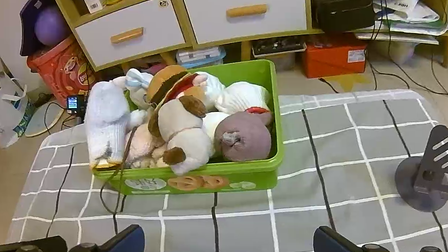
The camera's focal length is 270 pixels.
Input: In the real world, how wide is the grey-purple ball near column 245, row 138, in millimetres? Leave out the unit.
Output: 63
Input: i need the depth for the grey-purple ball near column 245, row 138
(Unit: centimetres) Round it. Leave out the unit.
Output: 28
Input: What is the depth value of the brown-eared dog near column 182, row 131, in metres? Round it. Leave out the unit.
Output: 0.28
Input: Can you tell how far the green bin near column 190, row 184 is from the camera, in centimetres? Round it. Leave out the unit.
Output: 34
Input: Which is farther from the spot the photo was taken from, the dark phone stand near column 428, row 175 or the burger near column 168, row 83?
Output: burger
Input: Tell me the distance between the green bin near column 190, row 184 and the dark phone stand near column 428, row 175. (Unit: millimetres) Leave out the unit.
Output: 287
